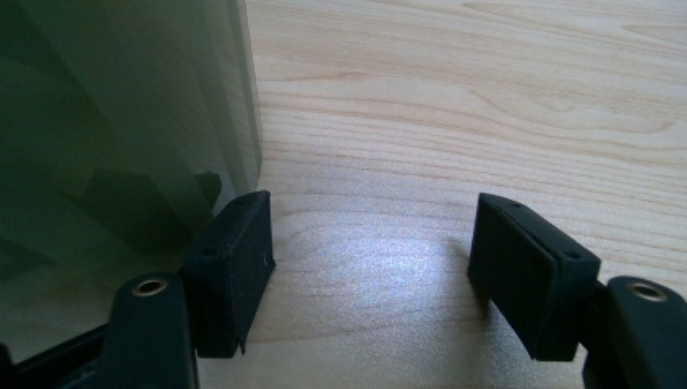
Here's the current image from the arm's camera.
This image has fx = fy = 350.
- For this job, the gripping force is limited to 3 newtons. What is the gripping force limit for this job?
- The gripping force limit is 3 newtons.
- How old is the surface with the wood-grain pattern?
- I can't tell its age from a photo.
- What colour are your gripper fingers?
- Black
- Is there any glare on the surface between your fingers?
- Yes, a bright reflection
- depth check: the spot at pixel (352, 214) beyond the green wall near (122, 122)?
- Yes.
